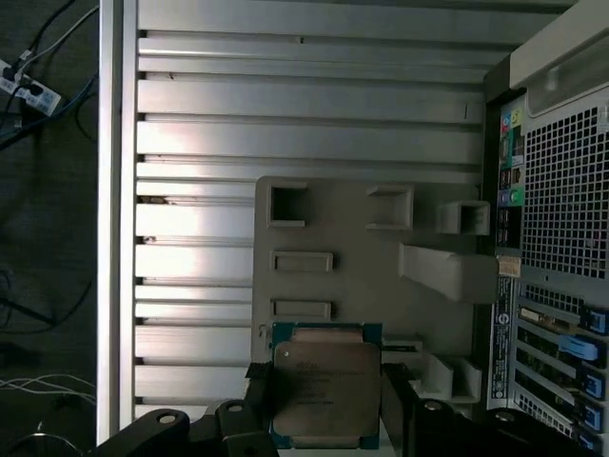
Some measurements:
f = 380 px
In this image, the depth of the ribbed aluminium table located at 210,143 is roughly 36.3 cm.
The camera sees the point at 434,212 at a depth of 36.4 cm.
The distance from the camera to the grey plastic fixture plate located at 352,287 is 36.4 cm.
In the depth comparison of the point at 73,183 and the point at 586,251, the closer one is the point at 586,251.
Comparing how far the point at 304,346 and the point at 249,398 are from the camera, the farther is the point at 304,346.
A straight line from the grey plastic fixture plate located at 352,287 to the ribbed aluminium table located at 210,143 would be 19.5 cm long.
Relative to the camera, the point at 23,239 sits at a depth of 116.7 cm.
